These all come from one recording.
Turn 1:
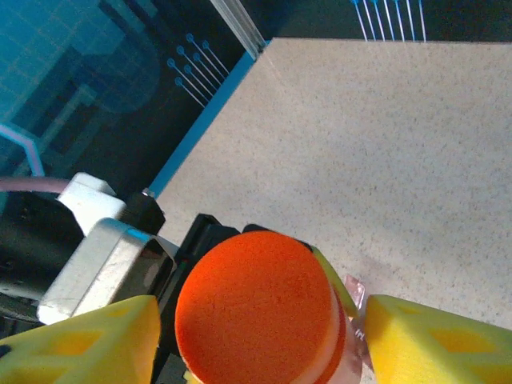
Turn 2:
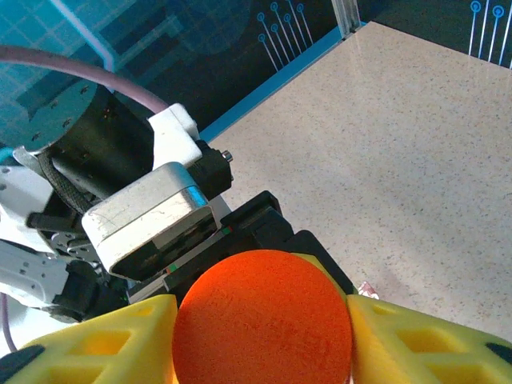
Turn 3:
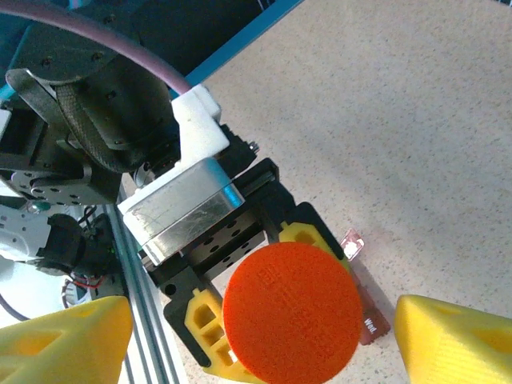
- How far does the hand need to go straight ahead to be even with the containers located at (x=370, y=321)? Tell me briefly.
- That'd be 18.5 centimetres.
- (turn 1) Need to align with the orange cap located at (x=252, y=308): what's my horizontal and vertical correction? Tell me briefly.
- Approximately 0.3 centimetres to the left and 0.8 centimetres up.
